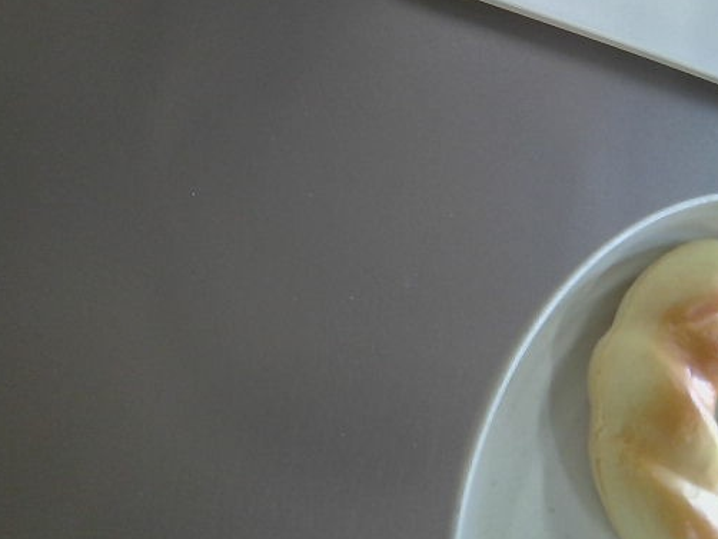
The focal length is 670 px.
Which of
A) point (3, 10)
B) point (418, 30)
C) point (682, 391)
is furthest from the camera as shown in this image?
point (418, 30)

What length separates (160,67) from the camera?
27.2cm

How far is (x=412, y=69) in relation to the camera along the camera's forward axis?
12.01 inches

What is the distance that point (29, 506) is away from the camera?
258mm

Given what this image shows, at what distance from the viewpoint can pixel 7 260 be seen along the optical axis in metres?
0.26

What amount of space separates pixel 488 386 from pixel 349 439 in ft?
0.23

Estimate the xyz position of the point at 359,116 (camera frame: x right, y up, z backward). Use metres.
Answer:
(0.000, 0.069, -0.297)

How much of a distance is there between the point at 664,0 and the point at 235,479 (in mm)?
324

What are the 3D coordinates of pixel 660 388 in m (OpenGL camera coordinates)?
(0.073, -0.029, -0.159)

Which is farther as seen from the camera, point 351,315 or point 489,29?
point 489,29

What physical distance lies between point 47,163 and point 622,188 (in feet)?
0.88

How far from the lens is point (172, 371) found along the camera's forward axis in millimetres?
274

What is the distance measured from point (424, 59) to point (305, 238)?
0.10 m

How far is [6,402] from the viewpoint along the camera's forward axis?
0.26m

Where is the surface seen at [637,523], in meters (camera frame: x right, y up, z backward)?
(0.070, -0.064, -0.167)

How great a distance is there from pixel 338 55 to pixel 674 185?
0.640ft

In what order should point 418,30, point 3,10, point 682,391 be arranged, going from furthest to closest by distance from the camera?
point 418,30 → point 3,10 → point 682,391

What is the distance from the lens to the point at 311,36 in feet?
0.95

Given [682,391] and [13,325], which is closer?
[682,391]

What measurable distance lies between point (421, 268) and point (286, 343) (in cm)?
7.0

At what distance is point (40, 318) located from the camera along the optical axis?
10.21 inches

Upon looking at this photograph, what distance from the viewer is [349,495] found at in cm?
29.6

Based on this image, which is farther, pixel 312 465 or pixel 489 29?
pixel 489 29
